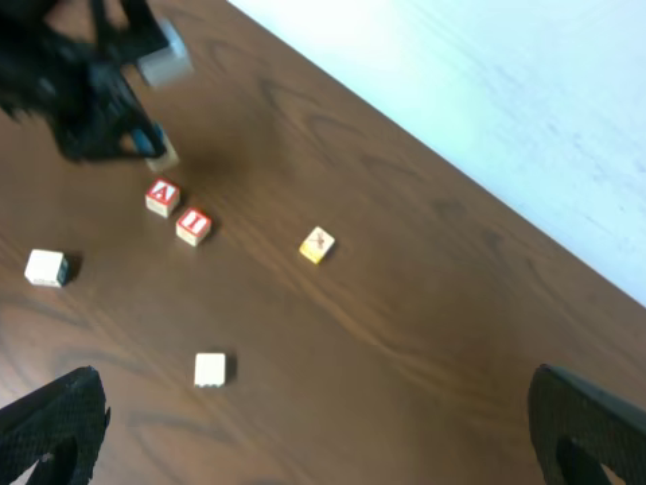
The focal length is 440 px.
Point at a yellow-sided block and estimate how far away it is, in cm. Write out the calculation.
Position in the image: (315, 248)
Edges: (307, 258), (326, 232)
Apparent size = √((326 - 307)² + (258 - 232)²) = 32 px
True size ≈ 4.2 cm
Depth = focal length · true size / apparent size = 440 · 4.2 / 32 = 57.8 cm
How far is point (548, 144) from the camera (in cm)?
63.4
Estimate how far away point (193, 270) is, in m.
0.528
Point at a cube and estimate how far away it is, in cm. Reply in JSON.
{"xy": [195, 224], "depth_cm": 52.2}
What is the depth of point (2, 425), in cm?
6.9
